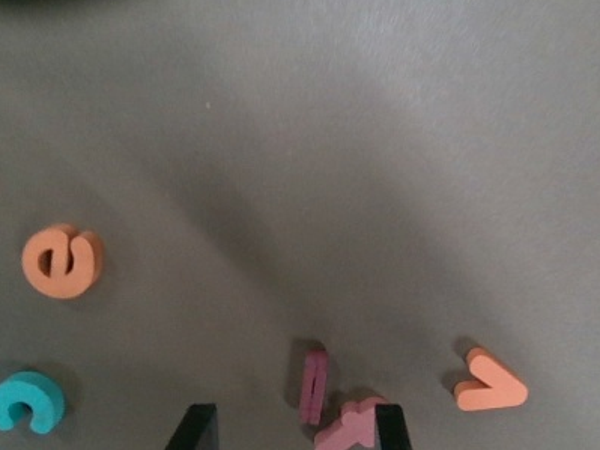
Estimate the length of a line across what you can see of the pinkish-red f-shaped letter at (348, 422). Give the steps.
Physical size: about 1.6 cm
Edge pixels: (343, 406), (356, 444)
Apparent size = sqrt((356 - 343)^2 + (444 - 406)^2) = 40 px
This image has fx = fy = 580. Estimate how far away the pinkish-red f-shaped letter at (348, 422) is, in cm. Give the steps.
Distance from the camera = focal length * physical size / apparent size = 580 * 1.6 / 40 = 23.2 cm
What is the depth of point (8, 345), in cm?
21.7
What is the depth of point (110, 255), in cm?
21.0
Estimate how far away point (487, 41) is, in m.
0.19
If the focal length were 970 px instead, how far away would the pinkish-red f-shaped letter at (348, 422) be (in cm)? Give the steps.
Distance from the camera = focal length * physical size / apparent size = 970 * 1.6 / 40 = 38.8 cm
